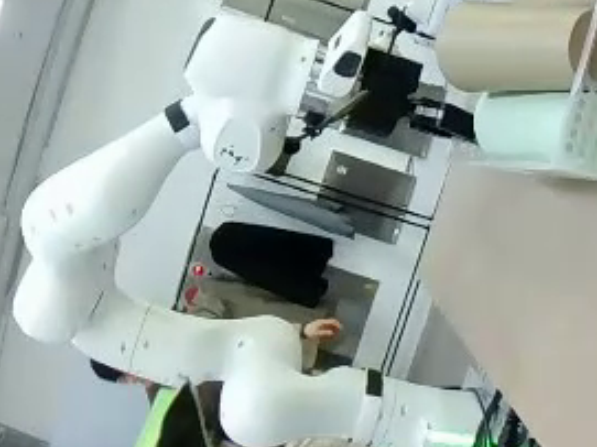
the spot at (346, 293) distance to camera (centimetres): 439
the spot at (346, 293) → the spot at (397, 177) length (centimetres): 70
depth of the spot at (60, 9) (centimetres): 376
the spot at (159, 14) range from camera (centimetres): 411
the spot at (212, 329) depth (centimetres): 116
depth of the spot at (397, 177) (centimetres): 428
distance from the spot at (159, 14) to the spot at (322, 205) (centimetres): 134
camera range to the spot at (78, 150) (centimetres): 419
